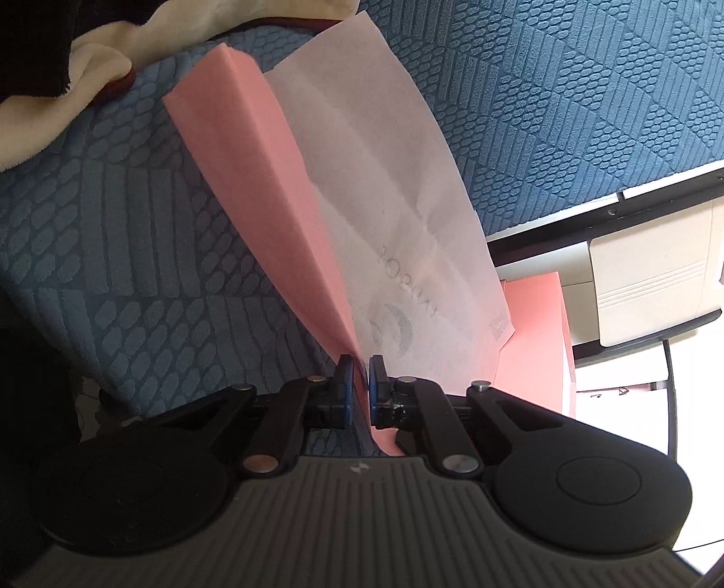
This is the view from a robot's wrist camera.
Prompt: I need to know which is nearer the camera, the spot at <258, 304> or the spot at <545, 97>. Tell me briefly.
Response: That's the spot at <258, 304>.

Prompt: So how far is the spot at <545, 97> from the spot at <105, 113> (cm)? Tell me briefly.
Response: 38.4 centimetres

Prompt: Along the camera's viewing axis, how much farther is the spot at <427, 401> than the spot at <569, 436> (cm)? Tell me briefly.
Response: I'd say 2.9 centimetres.

